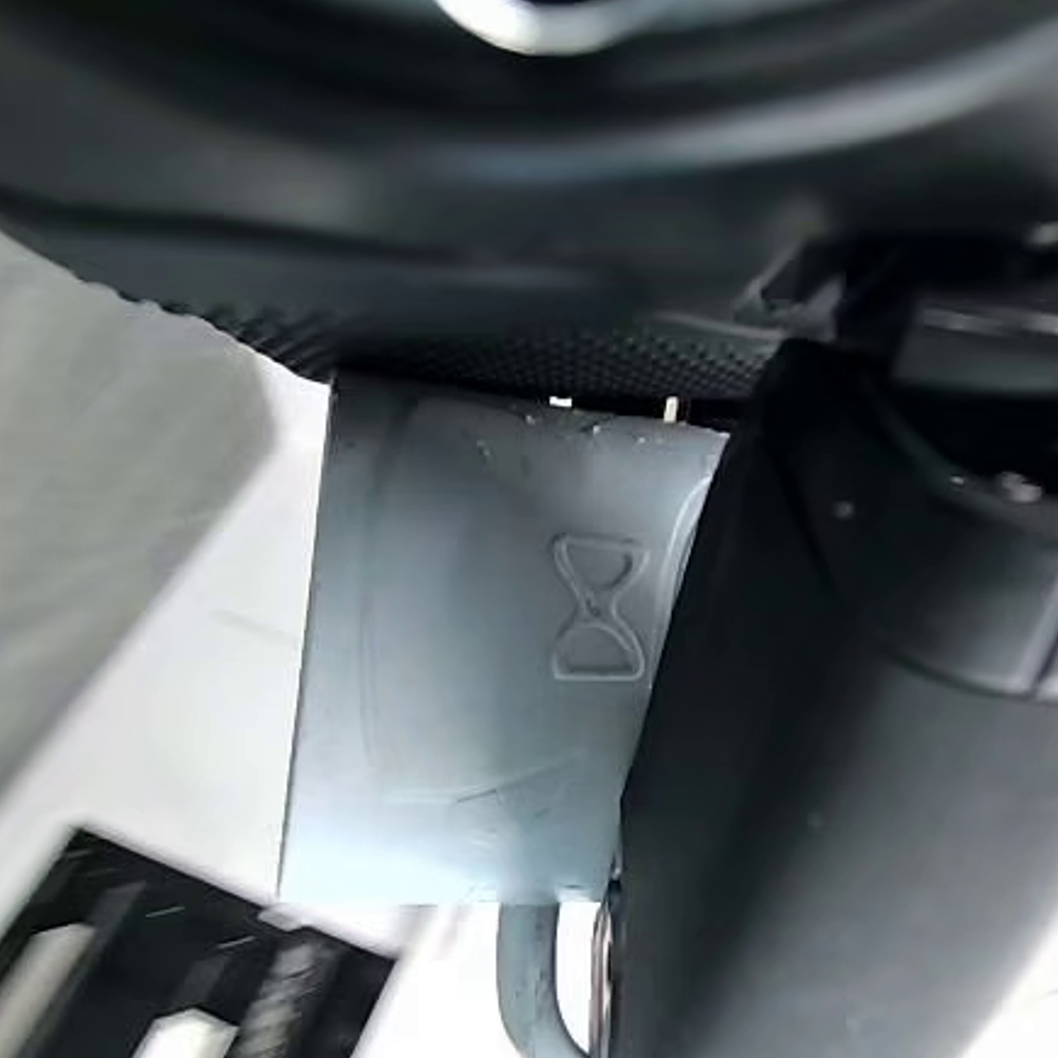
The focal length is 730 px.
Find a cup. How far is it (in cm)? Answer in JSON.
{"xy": [465, 694], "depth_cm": 8.5}
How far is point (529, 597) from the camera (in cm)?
8.5
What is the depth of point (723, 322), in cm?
5.7
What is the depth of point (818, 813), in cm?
5.3
